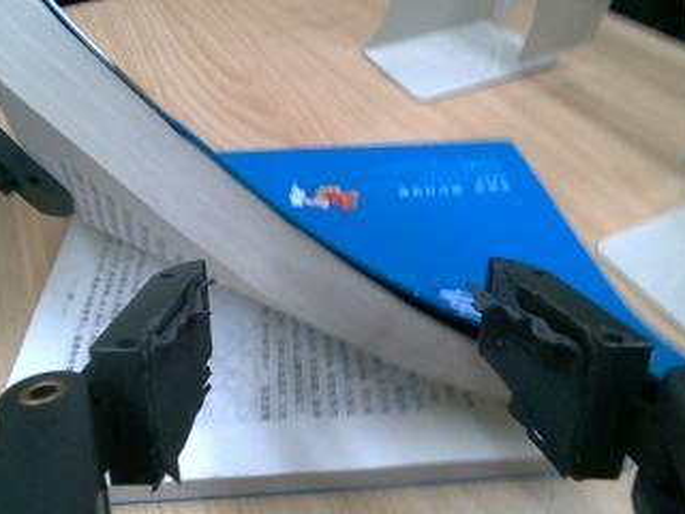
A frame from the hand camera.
**Question:** Of point 523,133 and point 313,341, which has the smaller depth? Use a full sentence.
**Answer:** Of point 523,133 and point 313,341, the lower depth value goes to point 313,341.

**Question:** Check whether the distance from the camera to point 472,97 is below 0.2 m. Reply YES or NO.
**Answer:** NO.

**Question:** Which is farther out, point 13,320 or point 7,215? Use a full sentence.
**Answer:** Of point 13,320 and point 7,215, the one farther from the camera is point 7,215.

**Question:** Estimate the distance from the camera to point 349,397. Use a full sentence.
**Answer:** The picture puts point 349,397 at a depth of 0.194 m.

**Question:** please estimate depth for point 531,174
Use a full sentence.
**Answer:** The camera sees point 531,174 at a depth of 0.245 m.

**Question:** Calculate the distance from point 349,397 to point 7,215. Use a full sentence.
**Answer:** From point 349,397 to point 7,215 it is 0.221 m.

**Question:** How far is point 13,320 away from point 531,174? Use a full sentence.
**Answer:** As the crow flies, point 13,320 to point 531,174 is 0.266 m.

